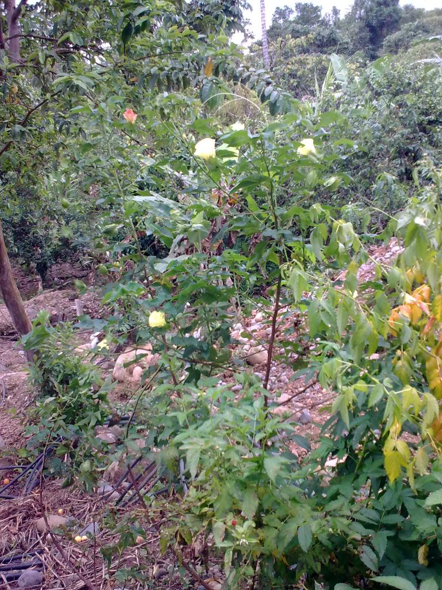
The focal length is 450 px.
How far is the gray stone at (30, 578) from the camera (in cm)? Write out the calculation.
Edge pixels: (17, 579), (43, 579)
Real span ≈ 10.1 cm
Span in the image = 43 - 17 = 26 px
Distance from the camera = focal length * real span / span in the image = 450 * 10.1 / 26 = 174.8 cm
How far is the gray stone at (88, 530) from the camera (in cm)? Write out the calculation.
Edge pixels: (79, 535), (99, 525)
Real span ≈ 9.8 cm
Span in the image = sqrt((99 - 79)^2 + (535 - 525)^2) = 22 px
Distance from the camera = focal length * real span / span in the image = 450 * 9.8 / 22 = 200.5 cm
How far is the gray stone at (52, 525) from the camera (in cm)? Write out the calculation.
Edge pixels: (35, 528), (73, 519)
Real span ≈ 18.7 cm
Span in the image = sqrt((73 - 35)^2 + (528 - 519)^2) = 39 px
Distance from the camera = focal length * real span / span in the image = 450 * 18.7 / 39 = 215.8 cm
